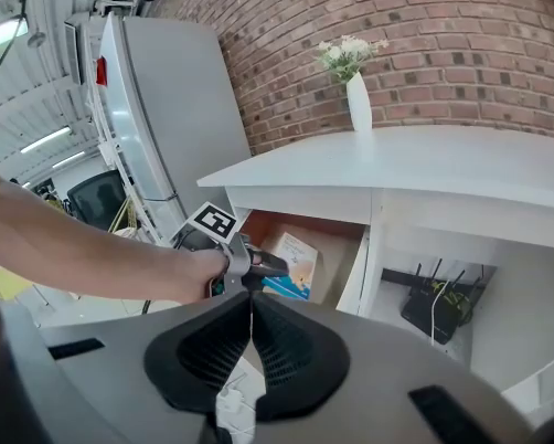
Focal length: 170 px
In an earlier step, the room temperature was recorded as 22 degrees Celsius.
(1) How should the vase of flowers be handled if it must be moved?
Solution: Gently, keeping it upright.
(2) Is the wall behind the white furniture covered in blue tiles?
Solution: No, the wall is made of reddish-brown bricks.
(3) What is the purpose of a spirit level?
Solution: A spirit level is used to check whether a surface is perfectly horizontal or vertical.
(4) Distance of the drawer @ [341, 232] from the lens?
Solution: 37.8 centimeters
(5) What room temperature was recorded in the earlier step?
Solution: The recorded room temperature was 22 degrees Celsius.
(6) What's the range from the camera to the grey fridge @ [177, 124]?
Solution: 53.6 centimeters
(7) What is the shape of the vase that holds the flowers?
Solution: The vase is tall and slender.
